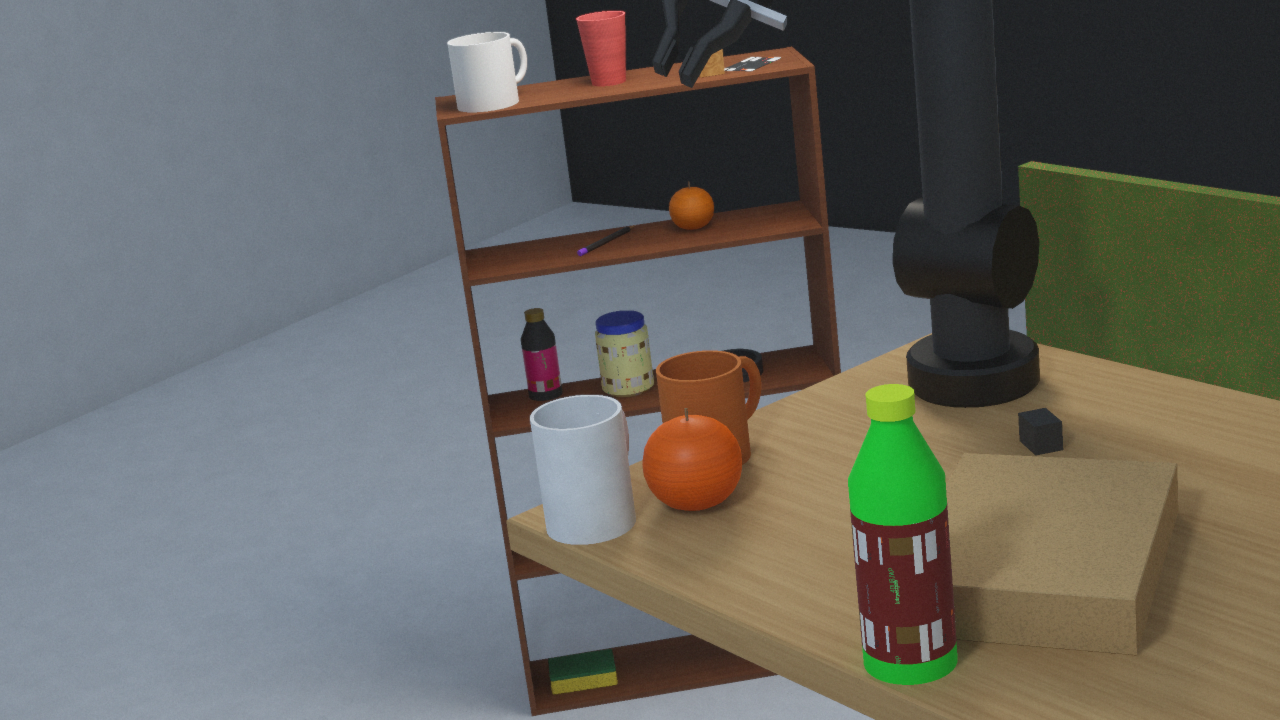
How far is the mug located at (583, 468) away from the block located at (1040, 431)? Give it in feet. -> Approx. 1.2 ft.
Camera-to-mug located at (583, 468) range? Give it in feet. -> Approx. 4.7 ft.
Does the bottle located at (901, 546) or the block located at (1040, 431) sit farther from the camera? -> The block.
